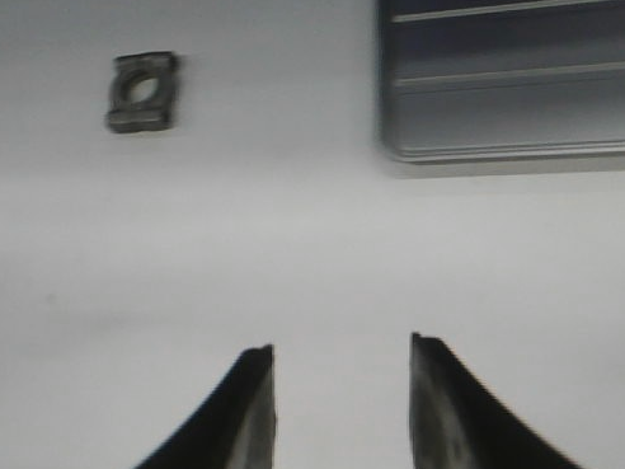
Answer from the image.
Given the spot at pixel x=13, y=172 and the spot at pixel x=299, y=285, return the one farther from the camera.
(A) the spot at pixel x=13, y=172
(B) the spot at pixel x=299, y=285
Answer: (A) the spot at pixel x=13, y=172
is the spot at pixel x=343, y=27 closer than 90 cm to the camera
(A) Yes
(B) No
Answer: (A) Yes
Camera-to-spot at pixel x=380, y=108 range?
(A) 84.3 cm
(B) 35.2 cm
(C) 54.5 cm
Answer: (B) 35.2 cm
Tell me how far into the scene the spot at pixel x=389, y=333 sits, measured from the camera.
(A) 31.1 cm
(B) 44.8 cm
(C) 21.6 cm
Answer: (A) 31.1 cm
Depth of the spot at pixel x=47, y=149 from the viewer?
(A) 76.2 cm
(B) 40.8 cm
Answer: (B) 40.8 cm
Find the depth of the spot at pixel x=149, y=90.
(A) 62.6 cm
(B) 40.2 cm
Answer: (B) 40.2 cm
